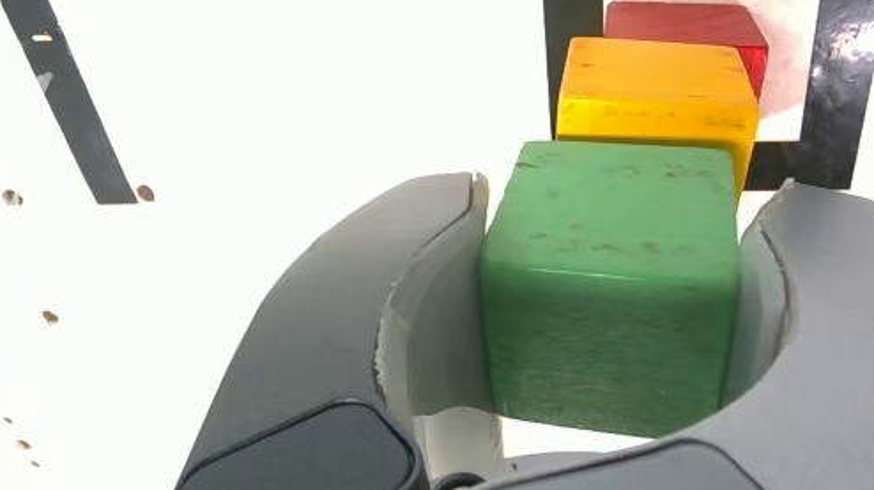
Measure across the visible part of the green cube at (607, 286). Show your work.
Physical span ≈ 5.0 cm
Opposite edges: (601, 428), (615, 144)
Span in pixels = √((615 − 601)² + (428 − 144)²) = 284 px
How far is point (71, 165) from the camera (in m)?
0.28
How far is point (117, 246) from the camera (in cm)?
29.5
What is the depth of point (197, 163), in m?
0.26
